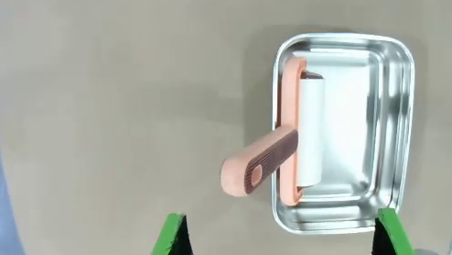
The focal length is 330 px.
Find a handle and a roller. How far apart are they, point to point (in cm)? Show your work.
Handle: at (245, 170), depth ≈ 17.8 cm
Roller: at (292, 149), depth ≈ 26.3 cm
Difference across the image ≈ 3.0 cm
Depth difference = 26.3 - 17.8 = 8.5 cm
Distance = sqrt(difference across the image^2 + depth difference^2) = sqrt(3.0^2 + 8.5^2) = 9.0 cm
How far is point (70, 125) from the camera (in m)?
0.323
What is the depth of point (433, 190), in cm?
36.8
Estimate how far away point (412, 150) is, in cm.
35.5
